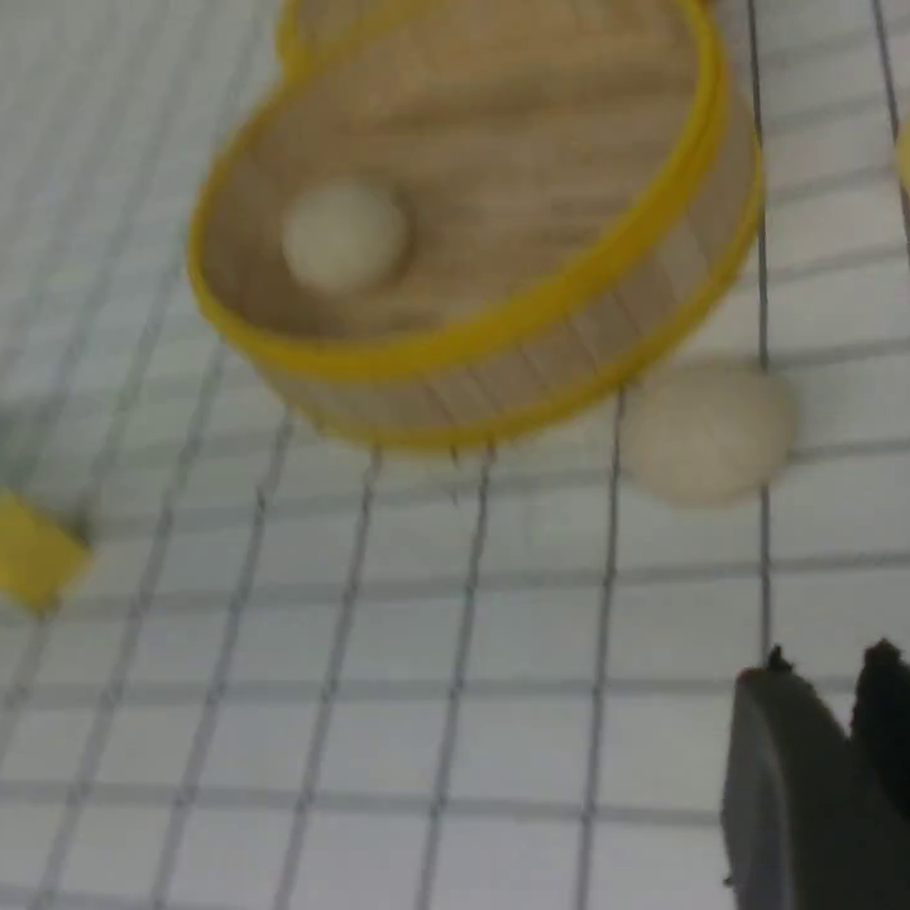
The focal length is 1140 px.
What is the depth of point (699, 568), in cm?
35.9
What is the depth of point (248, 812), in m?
0.40
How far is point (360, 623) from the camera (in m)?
0.41
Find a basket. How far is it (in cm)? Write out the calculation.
Pixel: (547, 118)
Edges: (191, 224), (757, 224)
Apparent size = 757 − 191 = 566 px
Real size ≈ 22.4 cm
Distance = focal length × real size ÷ apparent size = 1140 × 22.4 ÷ 566 = 45.1 cm
